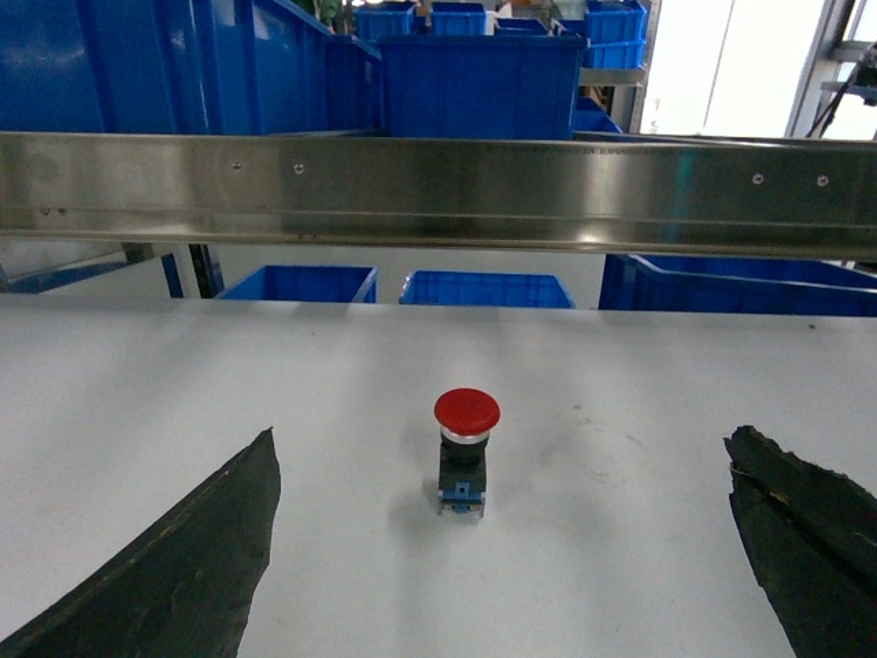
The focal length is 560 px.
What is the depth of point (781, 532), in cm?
8.6
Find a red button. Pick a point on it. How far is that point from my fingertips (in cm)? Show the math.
Where the fingertips would meet: at (497, 467), depth ≈ 10.0 cm
Red button: at (467, 411), depth ≈ 32.0 cm
Ahead = object depth − fingertip depth = 32.0 − 10.0 = 22.0 cm
Right of the fingertips ≈ 0.2 cm
Down from the fingertips ≈ 1.8 cm
Total distance = √(ahead² + right² + down²) = √(22.0² + 0.2² + 1.8²) = 22.1 cm
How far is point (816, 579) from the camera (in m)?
0.080
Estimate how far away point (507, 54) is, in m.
0.904
